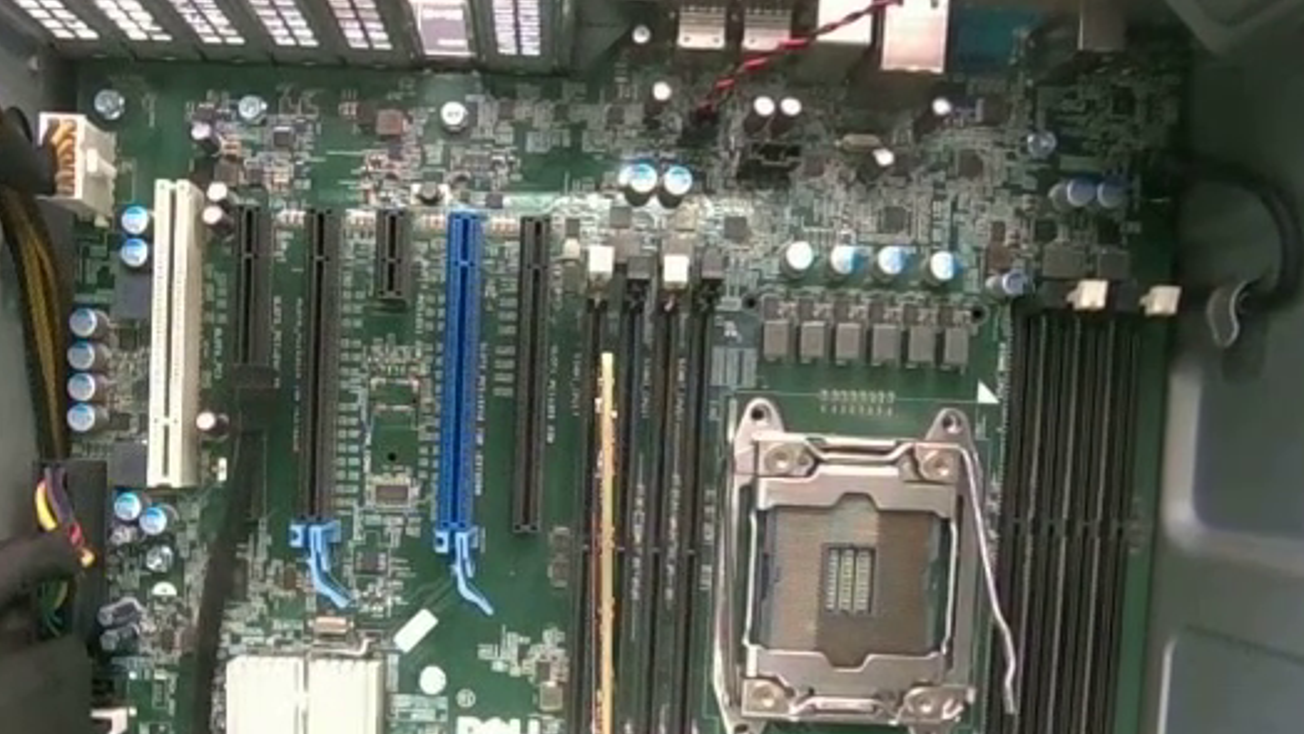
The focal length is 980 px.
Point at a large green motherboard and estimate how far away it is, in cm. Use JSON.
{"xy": [951, 185], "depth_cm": 28.3}
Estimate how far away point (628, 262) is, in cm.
27.7
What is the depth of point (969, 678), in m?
0.29
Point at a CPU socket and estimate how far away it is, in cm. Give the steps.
Pixel: (847, 558)
Edge pixels: (840, 723), (855, 439)
Size in the image = √((855 − 840)² + (723 − 439)²) = 284 px
True size ≈ 8.3 cm
Depth = focal length × true size ÷ size in the image = 980 × 8.3 ÷ 284 = 28.6 cm
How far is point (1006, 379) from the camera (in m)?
0.28
